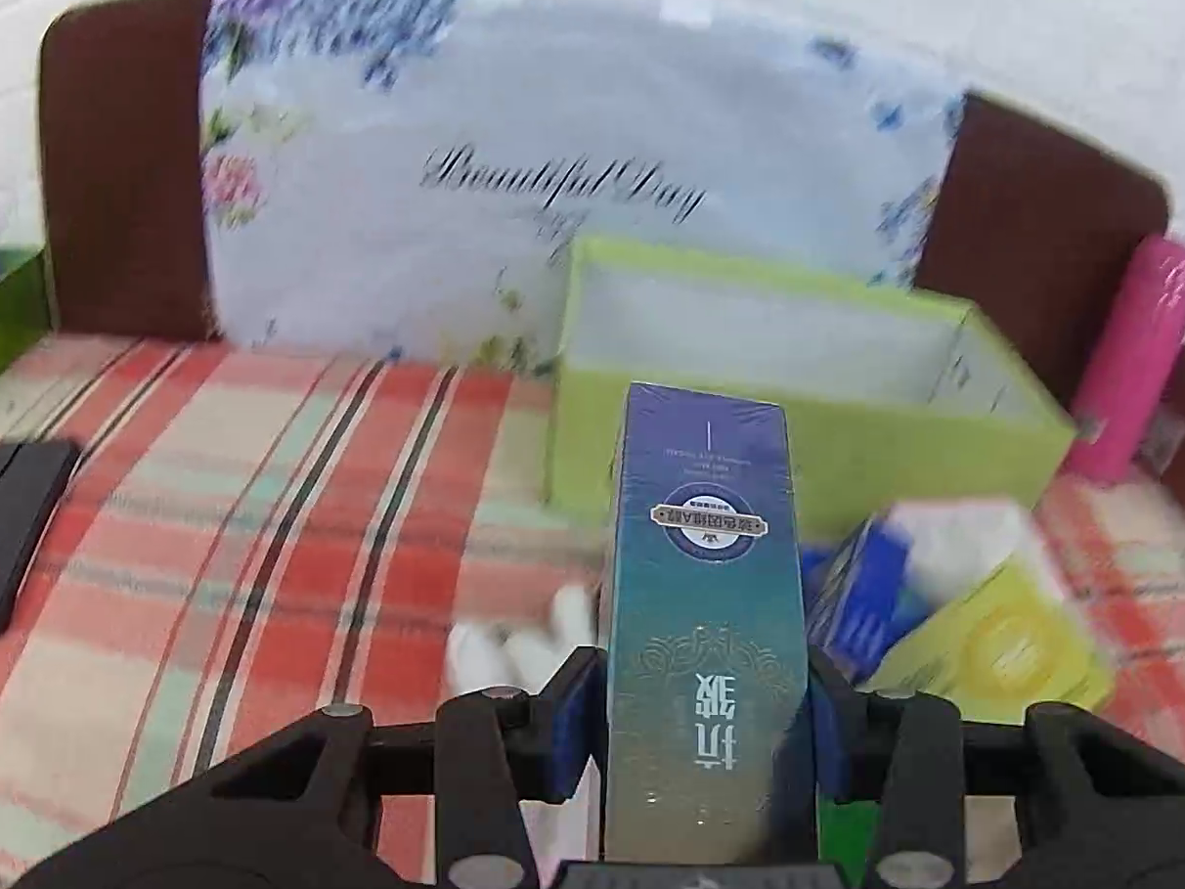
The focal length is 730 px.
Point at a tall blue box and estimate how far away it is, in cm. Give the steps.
Position in the image: (703, 635)
Edges: (609, 623), (804, 623)
Span in the image = 804 - 609 = 195 px
True span ≈ 3.8 cm
Depth = focal length · true span / span in the image = 730 · 3.8 / 195 = 14.2 cm
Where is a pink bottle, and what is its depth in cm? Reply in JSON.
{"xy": [1140, 362], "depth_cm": 46.1}
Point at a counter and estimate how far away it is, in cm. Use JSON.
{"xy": [219, 528], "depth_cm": 30.1}
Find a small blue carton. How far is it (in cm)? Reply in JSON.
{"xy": [856, 595], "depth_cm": 20.5}
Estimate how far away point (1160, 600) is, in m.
0.412
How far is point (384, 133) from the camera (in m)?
0.371
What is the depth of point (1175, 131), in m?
0.433
